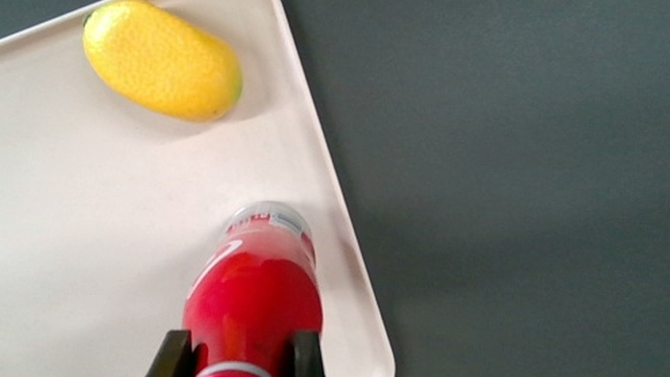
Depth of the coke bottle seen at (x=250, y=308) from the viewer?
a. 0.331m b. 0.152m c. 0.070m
b. 0.152m
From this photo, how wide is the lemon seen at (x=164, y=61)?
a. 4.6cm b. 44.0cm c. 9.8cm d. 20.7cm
a. 4.6cm
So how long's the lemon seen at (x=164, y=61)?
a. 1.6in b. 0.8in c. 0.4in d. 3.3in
d. 3.3in
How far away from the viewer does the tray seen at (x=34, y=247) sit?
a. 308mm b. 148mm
a. 308mm
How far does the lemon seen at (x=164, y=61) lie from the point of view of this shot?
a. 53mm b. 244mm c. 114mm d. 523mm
b. 244mm
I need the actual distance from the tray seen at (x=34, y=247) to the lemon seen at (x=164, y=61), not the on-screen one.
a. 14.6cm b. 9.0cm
a. 14.6cm
